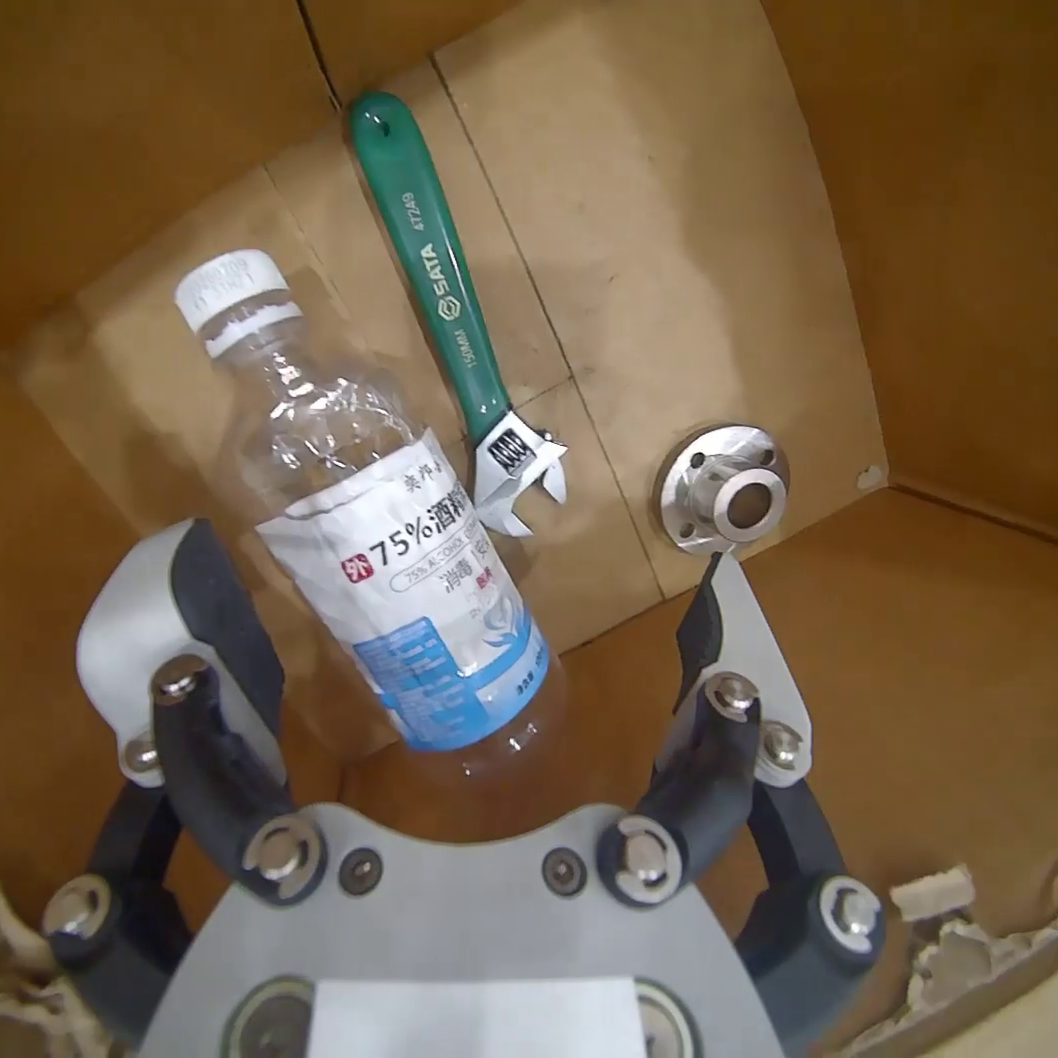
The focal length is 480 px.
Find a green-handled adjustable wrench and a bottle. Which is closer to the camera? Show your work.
Green-handled adjustable wrench: at (514, 457), depth: about 18.1 cm
Bottle: at (346, 486), depth: about 12.2 cm
Comparison: 12.2 < 18.1
Closer to the camera: bottle
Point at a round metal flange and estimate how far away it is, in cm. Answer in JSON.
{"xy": [723, 483], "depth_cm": 17.7}
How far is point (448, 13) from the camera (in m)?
0.123
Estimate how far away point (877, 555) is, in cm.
17.9
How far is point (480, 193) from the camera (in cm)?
15.6
